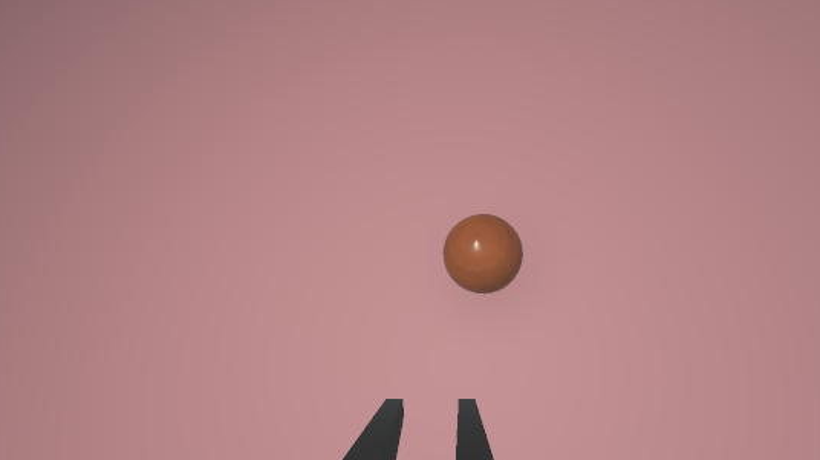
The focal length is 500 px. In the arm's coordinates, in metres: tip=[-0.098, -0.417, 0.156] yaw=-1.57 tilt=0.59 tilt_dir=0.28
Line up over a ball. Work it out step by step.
Ball: at (482, 254)
Where the gripper would land: (508, 426)
Gap right in the picture ~ -0.009 m
Gap up in the picture ~ 0.105 m
Picture right, in the arm's axes = (cos(yaw), sin(yaw)) = (cos(-1.57), sin(-1.57)) = (0.001, -1.000)
Picture up, in the arm's axes = (-sin(yaw), cos(yaw)) = (1.000, 0.001)
Move = gap right * picture right + gap up * picture up = -0.009 * (0.001, -1.000) + 0.105 * (1.000, 0.001) = (0.105, 0.009) m
Target = tip + move = (-0.098, -0.417) + (0.105, 0.009) = (0.007, -0.408) m
Length of the move = sqrt(0.105**2 + 0.009**2) = 0.105 m
Lined up before moving (within 0.02 m)? 0.105 >= 0.02, so no
